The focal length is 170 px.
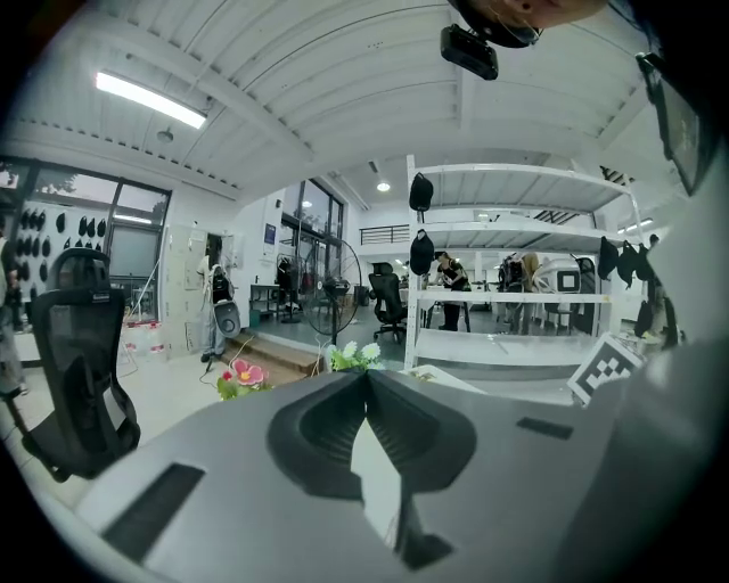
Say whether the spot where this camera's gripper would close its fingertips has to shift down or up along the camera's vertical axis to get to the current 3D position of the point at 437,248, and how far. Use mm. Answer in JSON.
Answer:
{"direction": "up", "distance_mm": 431}

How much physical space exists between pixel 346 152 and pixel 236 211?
245.2 centimetres

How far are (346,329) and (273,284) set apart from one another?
6.911ft

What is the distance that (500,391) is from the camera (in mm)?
1074

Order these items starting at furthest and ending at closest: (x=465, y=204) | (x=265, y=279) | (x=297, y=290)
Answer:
(x=297, y=290) → (x=265, y=279) → (x=465, y=204)

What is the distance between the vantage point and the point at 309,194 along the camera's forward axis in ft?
16.63

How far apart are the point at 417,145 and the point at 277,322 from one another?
3653mm

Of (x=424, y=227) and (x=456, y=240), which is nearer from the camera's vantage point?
(x=424, y=227)

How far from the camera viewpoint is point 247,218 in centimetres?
296.6

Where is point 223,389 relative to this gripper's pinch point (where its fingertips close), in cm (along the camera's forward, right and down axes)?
(9.4, -23.2, 10.9)

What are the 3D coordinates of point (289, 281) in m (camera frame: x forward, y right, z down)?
(4.045, -1.848, -0.159)

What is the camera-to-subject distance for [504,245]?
1244 millimetres

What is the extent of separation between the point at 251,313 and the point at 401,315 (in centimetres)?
257.2

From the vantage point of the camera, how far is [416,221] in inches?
40.38

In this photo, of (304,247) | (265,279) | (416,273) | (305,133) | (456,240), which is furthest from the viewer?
(304,247)

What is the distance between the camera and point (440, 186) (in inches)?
45.73

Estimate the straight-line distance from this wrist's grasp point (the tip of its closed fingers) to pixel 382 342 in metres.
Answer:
2.32

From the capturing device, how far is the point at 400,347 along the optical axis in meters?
2.10

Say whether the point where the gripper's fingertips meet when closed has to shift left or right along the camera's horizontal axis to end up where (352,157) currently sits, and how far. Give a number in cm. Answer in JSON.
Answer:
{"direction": "left", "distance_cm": 15.5}

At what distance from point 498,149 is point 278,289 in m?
6.32

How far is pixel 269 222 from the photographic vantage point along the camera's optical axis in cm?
348.0

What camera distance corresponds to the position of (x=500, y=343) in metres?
1.05

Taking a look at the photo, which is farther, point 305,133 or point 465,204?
point 305,133

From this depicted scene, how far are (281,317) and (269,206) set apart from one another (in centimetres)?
258.2

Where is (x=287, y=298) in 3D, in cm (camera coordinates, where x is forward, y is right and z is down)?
(406.6, -192.1, 26.7)

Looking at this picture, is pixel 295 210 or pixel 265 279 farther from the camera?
pixel 295 210

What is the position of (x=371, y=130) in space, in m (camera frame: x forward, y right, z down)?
(1.585, 0.085, -1.849)
